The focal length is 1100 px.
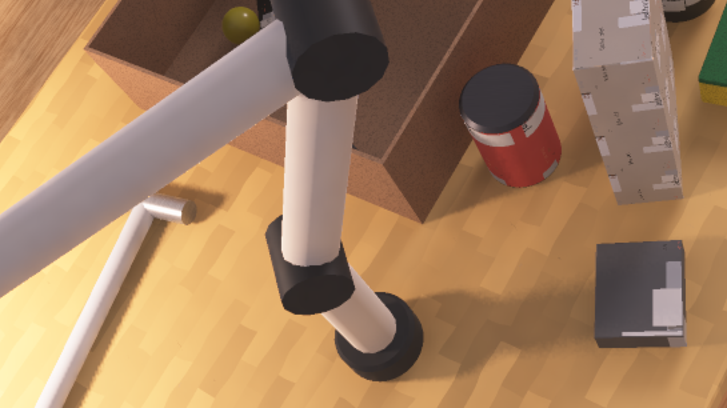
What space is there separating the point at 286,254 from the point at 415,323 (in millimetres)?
197

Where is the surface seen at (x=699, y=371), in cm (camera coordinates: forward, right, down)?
(91.7, 28.1, 14.0)

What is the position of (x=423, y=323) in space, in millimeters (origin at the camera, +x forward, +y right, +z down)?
(1026, 56, 111)

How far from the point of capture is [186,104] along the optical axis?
669mm

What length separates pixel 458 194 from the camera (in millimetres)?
1078

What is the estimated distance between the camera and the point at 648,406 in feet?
3.013

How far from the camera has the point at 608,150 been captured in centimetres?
92.7

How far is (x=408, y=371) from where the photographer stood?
1.009 m

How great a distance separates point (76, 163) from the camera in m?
0.699

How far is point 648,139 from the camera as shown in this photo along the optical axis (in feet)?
2.977

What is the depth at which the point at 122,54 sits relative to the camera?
122.4cm

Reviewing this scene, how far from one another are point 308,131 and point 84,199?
5.80 inches

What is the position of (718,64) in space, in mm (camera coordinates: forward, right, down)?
(999, 323, -127)

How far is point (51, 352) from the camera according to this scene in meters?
1.161
